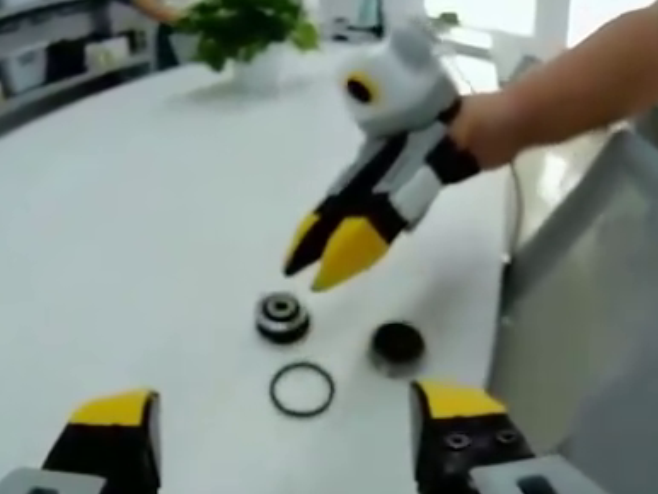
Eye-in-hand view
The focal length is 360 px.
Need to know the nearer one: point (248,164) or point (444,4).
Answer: Point (248,164).
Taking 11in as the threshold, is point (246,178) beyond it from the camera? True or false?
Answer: True.
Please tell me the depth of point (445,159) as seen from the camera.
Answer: 8.9in.
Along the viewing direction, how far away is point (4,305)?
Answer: 10.1in.
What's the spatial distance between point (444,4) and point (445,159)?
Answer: 210.7in.
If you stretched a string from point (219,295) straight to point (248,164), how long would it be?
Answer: 10.3in.
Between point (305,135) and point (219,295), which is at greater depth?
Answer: Point (305,135).
